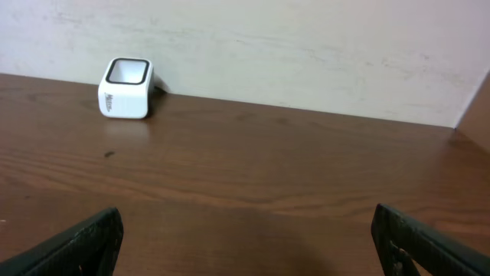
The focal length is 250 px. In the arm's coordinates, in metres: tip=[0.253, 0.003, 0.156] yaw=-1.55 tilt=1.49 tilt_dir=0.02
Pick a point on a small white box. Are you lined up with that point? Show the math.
Small white box: at (126, 87)
Where the gripper would land if lowered vertically: below the picture
Offset right in the picture ≈ -0.211 m
Offset up in the picture ≈ 0.375 m
Picture right, in the arm's axes = (cos(yaw), sin(yaw)) = (cos(-1.55), sin(-1.55)) = (0.021, -1.000)
Picture up, in the arm's axes = (-sin(yaw), cos(yaw)) = (1.000, 0.021)
Move = offset right × picture right + offset up × picture up = -0.211 × (0.021, -1.000) + 0.375 × (1.000, 0.021) = (0.371, 0.219) m
Goal = tip + move = (0.253, 0.003) + (0.371, 0.219) = (0.624, 0.222) m
Length of the move = √(0.371² + 0.219²) = 0.431 m
Lined up (within 0.02 m)? 0.431 ≥ 0.02, so no
